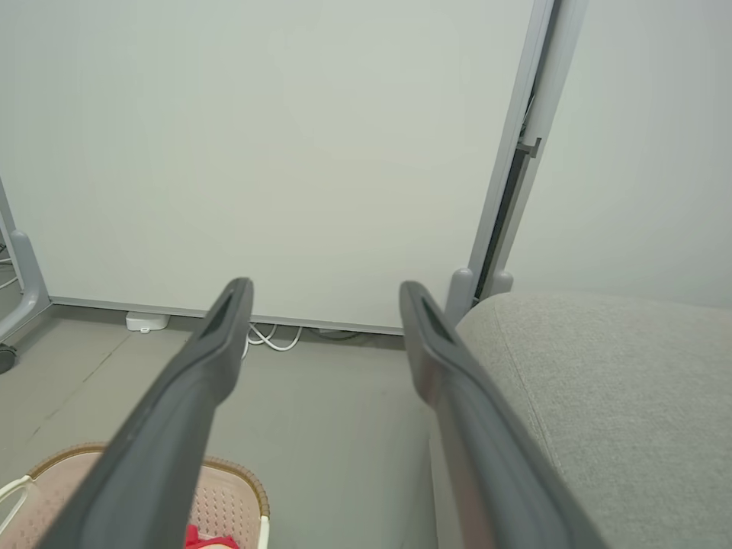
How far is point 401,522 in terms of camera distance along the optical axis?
55.7 cm

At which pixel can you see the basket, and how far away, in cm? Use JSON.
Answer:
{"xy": [230, 495], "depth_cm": 44.6}

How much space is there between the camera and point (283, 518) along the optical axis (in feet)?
1.760

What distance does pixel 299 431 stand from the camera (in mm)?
669

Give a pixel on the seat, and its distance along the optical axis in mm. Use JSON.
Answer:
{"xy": [645, 396], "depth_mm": 324}

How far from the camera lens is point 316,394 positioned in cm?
75.1

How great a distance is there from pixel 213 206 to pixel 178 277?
0.640ft

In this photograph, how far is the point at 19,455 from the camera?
1.781 feet

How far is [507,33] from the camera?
578 mm

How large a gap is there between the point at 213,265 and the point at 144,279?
170 millimetres

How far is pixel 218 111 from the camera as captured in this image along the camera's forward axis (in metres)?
0.617

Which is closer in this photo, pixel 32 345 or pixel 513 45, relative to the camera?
pixel 513 45

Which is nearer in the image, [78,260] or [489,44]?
[489,44]

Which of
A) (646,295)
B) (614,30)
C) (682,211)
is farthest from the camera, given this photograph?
(646,295)

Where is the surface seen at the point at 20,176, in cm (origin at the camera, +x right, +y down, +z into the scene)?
(-68.7, -19.6, 65.9)

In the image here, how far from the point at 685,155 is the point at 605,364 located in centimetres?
51.7

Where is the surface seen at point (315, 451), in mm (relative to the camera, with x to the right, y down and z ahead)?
(-89, 309, 641)

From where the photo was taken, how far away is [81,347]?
77.1cm

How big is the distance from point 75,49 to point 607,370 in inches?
34.29
